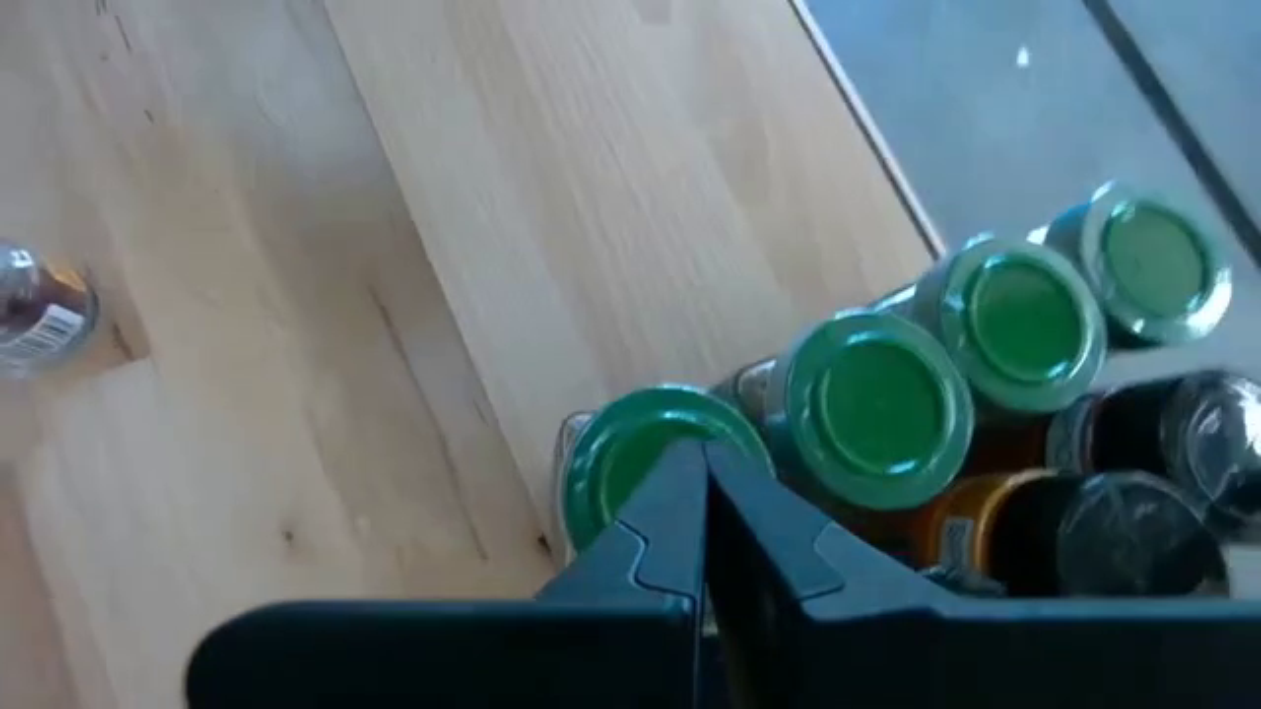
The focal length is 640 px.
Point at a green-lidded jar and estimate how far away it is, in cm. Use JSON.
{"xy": [1145, 253], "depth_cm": 16.1}
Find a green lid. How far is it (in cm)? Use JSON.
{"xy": [869, 386], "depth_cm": 14.0}
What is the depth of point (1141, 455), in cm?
15.9
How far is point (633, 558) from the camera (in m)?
0.065
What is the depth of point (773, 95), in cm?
28.2
